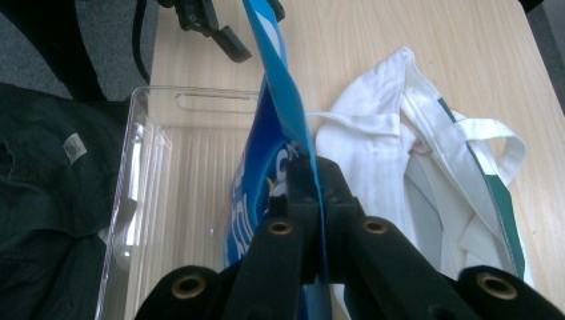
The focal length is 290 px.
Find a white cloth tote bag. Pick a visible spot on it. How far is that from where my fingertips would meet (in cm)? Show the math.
Where the fingertips would meet: at (304, 176), depth ~ 11.2 cm
White cloth tote bag: at (428, 179), depth ~ 34.2 cm
Forward = object depth - fingertip depth = 34.2 - 11.2 = 23.0 cm
Right of the fingertips ~ 16.5 cm
Down from the fingertips ~ 1.7 cm
Distance = sqrt(forward**2 + right**2 + down**2) = sqrt(23.0**2 + 16.5**2 + 1.7**2) = 28.4 cm
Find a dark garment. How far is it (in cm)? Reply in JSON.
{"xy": [61, 135], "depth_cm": 39.5}
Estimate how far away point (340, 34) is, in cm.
42.6
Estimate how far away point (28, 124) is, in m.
0.387
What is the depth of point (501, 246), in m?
0.277
